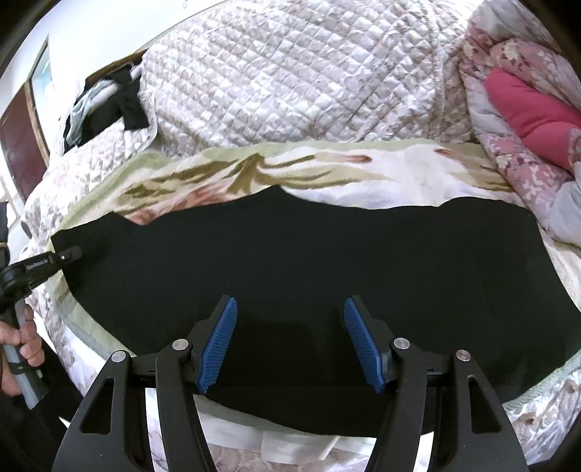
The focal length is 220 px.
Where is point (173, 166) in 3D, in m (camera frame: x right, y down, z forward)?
(-0.251, -0.168, 0.416)

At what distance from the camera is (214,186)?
352 millimetres

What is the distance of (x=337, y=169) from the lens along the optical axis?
307 millimetres

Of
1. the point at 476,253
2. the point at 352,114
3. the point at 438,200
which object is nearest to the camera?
the point at 476,253

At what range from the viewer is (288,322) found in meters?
0.138

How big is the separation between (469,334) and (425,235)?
0.297ft

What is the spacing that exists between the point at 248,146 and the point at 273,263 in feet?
1.407

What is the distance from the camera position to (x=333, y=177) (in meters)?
0.294

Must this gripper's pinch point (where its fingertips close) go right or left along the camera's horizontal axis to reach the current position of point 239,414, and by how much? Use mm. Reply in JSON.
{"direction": "left", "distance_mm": 32}

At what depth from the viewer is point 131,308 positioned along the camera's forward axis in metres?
0.155

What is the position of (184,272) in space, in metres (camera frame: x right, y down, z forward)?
(-0.094, 0.026, 0.183)

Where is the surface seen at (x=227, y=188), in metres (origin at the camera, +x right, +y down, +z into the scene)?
(-0.100, -0.090, 0.347)

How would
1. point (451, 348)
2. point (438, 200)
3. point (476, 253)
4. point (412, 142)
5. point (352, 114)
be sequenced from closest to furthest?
point (451, 348)
point (476, 253)
point (438, 200)
point (412, 142)
point (352, 114)

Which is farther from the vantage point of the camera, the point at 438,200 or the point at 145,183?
the point at 145,183

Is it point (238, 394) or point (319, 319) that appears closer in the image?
point (238, 394)

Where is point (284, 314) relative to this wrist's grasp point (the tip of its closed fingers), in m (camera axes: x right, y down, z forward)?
(-0.004, 0.010, 0.014)

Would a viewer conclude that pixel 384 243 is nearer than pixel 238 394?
No

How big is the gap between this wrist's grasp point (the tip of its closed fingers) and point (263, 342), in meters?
0.030

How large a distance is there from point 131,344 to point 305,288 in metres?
0.146

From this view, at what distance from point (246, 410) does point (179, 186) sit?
0.411 meters

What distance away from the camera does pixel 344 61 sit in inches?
13.45

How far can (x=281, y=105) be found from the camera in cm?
43.7

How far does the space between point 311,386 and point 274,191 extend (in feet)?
0.697

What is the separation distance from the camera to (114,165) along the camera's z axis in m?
0.427

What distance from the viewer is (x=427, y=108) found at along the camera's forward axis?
34.7 centimetres

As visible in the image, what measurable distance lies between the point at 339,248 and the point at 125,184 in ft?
1.735

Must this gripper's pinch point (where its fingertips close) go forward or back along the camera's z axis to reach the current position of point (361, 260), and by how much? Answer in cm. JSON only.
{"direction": "forward", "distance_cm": 3.5}
